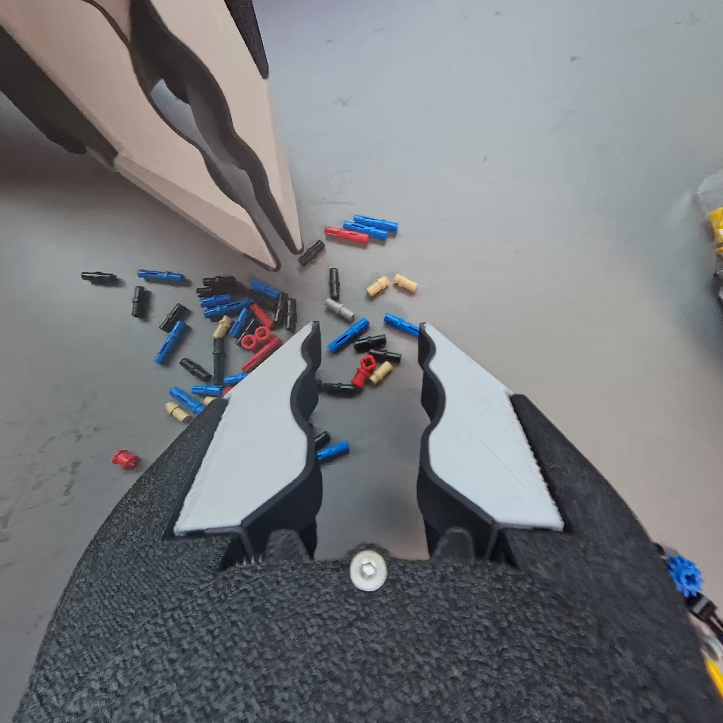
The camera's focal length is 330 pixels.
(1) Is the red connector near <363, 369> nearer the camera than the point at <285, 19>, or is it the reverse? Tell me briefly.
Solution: Pretty sure it's the red connector near <363, 369>.
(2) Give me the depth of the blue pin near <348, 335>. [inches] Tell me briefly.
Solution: Looks like 6.4 inches.
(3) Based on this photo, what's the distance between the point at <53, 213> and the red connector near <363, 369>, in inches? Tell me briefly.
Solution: Somewhere around 7.9 inches.
